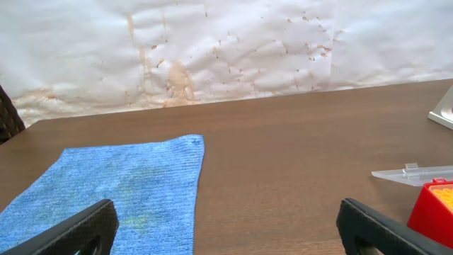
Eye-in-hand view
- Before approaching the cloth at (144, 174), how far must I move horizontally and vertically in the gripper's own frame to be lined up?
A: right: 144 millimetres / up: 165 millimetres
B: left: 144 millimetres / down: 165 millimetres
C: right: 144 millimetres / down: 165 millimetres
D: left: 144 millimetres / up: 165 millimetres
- B
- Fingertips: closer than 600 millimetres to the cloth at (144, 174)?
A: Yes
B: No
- A
